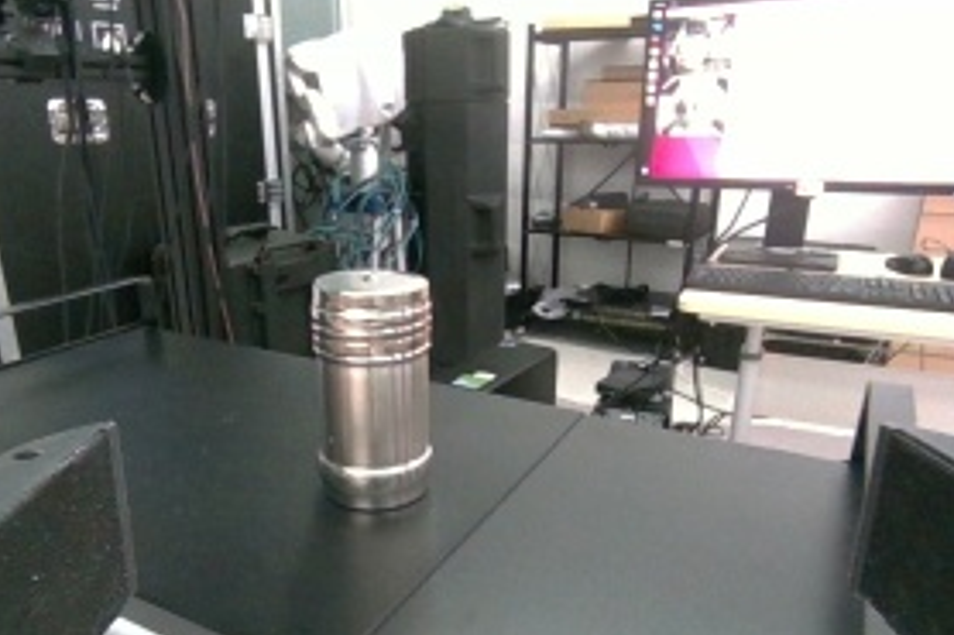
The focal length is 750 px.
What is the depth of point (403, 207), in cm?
244.2
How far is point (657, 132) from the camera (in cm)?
153.2
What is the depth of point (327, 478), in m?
0.271
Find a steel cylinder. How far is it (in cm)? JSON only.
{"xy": [368, 303], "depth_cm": 24.0}
